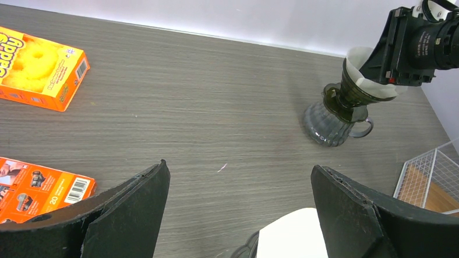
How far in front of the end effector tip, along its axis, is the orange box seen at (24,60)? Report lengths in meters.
The orange box seen at (24,60): 0.256 m.

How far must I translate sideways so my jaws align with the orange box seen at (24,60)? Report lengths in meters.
Looks like 0.335 m left.

